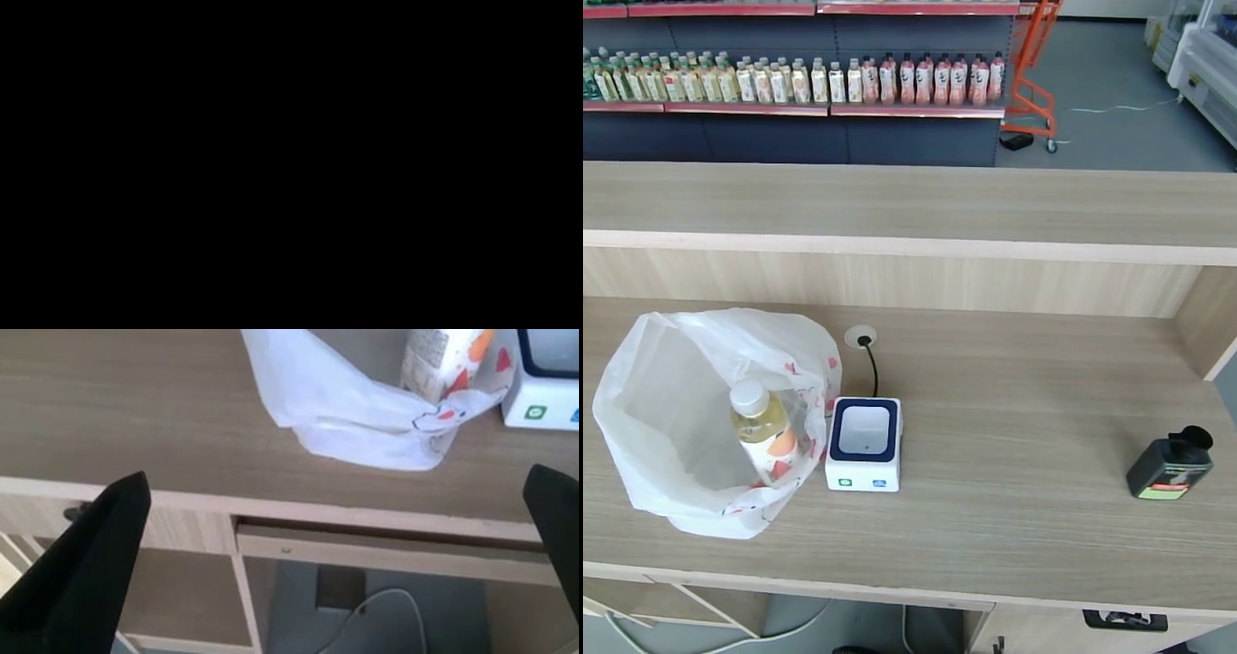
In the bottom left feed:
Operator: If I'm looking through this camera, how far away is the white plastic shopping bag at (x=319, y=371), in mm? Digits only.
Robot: 388
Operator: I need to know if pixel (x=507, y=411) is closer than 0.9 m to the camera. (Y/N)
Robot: Y
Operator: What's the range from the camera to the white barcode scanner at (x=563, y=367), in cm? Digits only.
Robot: 46.9
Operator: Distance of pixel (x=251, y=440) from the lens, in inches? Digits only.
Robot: 19.1
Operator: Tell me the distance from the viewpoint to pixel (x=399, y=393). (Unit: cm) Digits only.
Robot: 38.4
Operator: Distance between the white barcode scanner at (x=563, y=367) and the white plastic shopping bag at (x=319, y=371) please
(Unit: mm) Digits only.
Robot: 246
